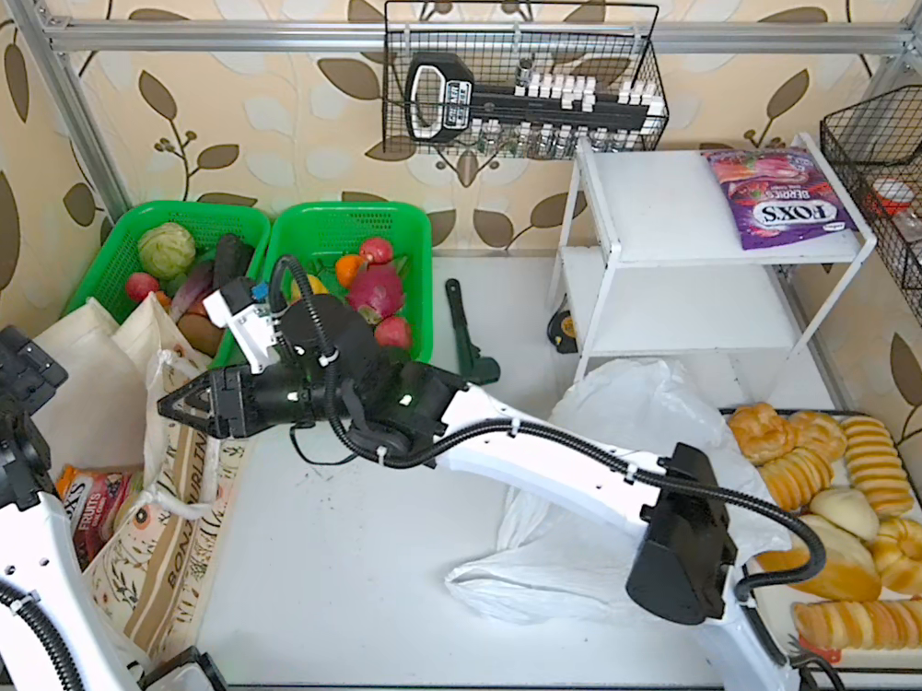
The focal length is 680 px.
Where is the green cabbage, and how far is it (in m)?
(167, 250), 1.119 m
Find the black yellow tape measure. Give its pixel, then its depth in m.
(559, 336), 1.073 m
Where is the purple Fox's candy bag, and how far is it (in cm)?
(778, 196), 78.8 cm
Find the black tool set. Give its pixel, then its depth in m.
(443, 99), 0.849 m
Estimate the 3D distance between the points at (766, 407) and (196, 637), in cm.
82.9
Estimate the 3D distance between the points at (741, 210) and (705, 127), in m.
0.325
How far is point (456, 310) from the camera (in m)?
1.137
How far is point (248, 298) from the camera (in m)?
0.640
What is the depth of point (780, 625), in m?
0.813
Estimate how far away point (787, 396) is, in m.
1.036
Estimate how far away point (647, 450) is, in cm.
52.9
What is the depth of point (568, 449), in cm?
52.6
